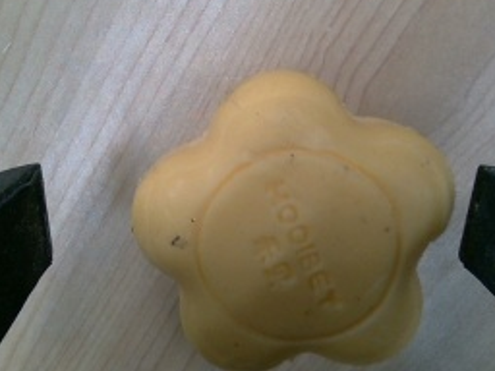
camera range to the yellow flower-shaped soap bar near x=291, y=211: 7.9 centimeters
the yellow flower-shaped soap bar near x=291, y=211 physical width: 6.0 centimeters
